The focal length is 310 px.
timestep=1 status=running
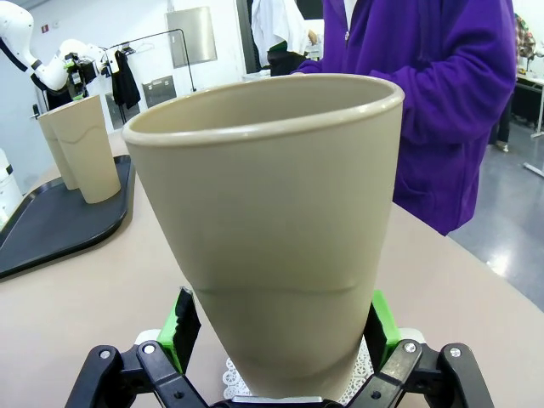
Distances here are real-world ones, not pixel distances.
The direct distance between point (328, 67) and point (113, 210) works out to 0.487 m.
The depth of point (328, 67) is 0.583 m.
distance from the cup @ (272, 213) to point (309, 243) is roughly 0.012 m
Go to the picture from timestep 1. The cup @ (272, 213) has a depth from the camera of 0.062 m.
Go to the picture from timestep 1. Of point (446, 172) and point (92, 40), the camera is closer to point (446, 172).
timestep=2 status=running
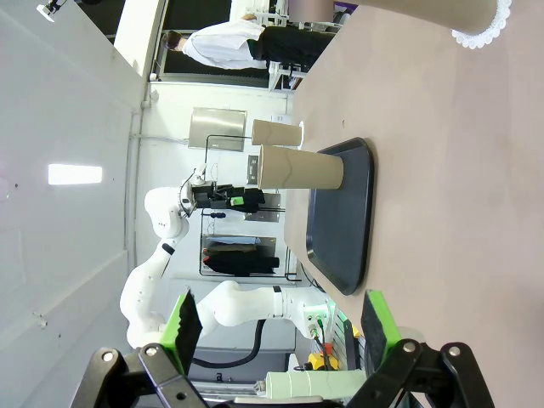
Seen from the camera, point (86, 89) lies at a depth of 2.522 m.
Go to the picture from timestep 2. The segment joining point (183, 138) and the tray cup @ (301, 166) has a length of 4.017 m.
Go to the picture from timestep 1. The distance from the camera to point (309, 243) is 0.068 m.
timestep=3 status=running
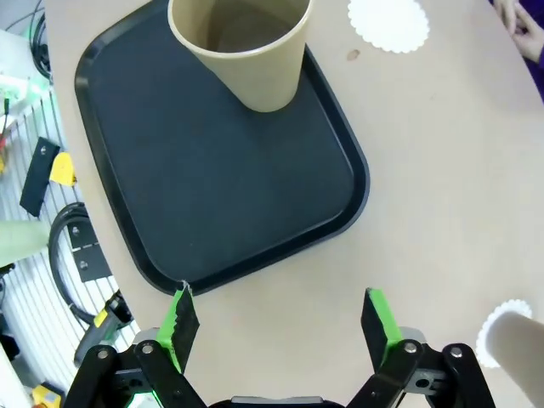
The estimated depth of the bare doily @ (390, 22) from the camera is 0.286 m.
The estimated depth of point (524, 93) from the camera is 0.277 m.
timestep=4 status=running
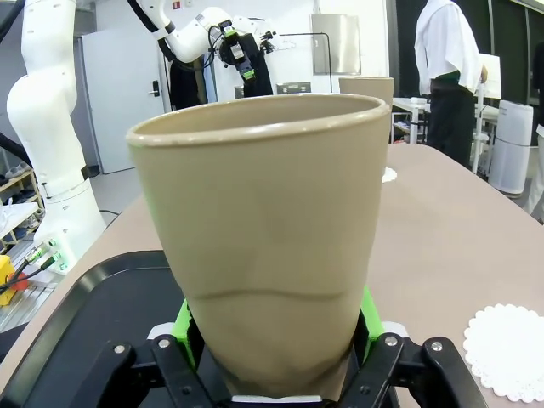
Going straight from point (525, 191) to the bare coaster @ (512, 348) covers 3.134 m.
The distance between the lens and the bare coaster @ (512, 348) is 0.159 m.
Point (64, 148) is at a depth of 0.456 m.
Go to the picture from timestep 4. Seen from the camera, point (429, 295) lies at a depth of 0.228 m.
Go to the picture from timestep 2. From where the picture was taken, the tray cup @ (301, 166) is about 0.555 m away.
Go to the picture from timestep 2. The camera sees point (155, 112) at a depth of 4.127 m.
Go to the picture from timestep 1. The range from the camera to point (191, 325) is 0.120 m.
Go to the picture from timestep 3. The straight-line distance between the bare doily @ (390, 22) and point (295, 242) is 0.267 m.
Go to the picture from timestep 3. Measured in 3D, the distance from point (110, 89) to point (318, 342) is 0.377 m.
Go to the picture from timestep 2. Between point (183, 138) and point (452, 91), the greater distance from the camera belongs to point (183, 138).
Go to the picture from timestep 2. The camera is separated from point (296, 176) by 0.558 m.
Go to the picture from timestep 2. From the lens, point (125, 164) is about 3.736 m away.
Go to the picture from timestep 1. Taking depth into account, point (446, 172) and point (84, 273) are 0.537 m apart.
